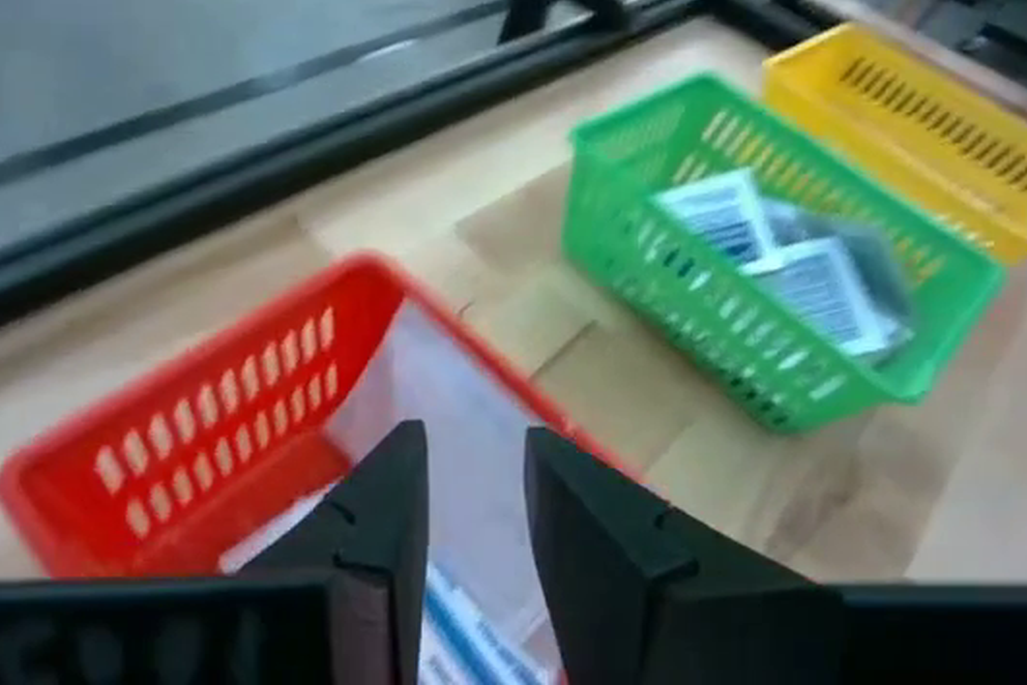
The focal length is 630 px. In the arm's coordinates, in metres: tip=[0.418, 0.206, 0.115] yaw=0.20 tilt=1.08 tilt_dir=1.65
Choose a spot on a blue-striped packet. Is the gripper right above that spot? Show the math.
Blue-striped packet: at (470, 637)
Where the gripper would land: (388, 626)
Error right in the image ≈ 0.020 m
Error up in the image ≈ -0.005 m
Image right, in the arm's axes = (cos(yaw), sin(yaw)) = (cos(0.20), sin(0.20)) = (0.980, 0.199)
Image up, in the arm's axes = (-sin(yaw), cos(yaw)) = (-0.199, 0.980)
Move = error right × image right + error up × image up = 0.020 × (0.980, 0.199) + (-0.005) × (-0.199, 0.980) = (0.021, -0.001) m
Goal = tip + move = (0.418, 0.206) + (0.021, -0.001) = (0.439, 0.205) m
Distance to move = √(0.021² + (-0.001)²) = 0.021 m
Lined up (within 0.02 m)? 0.021 ≥ 0.02, so no
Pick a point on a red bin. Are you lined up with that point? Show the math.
Red bin: at (192, 453)
Where the gripper would land: (388, 626)
Error right in the image ≈ -0.062 m
Error up in the image ≈ 0.034 m
Image right, in the arm's axes = (cos(yaw), sin(yaw)) = (cos(0.20), sin(0.20)) = (0.980, 0.199)
Image up, in the arm's axes = (-sin(yaw), cos(yaw)) = (-0.199, 0.980)
Move = error right × image right + error up × image up = -0.062 × (0.980, 0.199) + 0.034 × (-0.199, 0.980) = (-0.068, 0.021) m
Goal = tip + move = (0.418, 0.206) + (-0.068, 0.021) = (0.350, 0.227) m
Distance to move = √((-0.068)² + 0.021²) = 0.071 m
Lined up (within 0.02 m)? 0.071 ≥ 0.02, so no
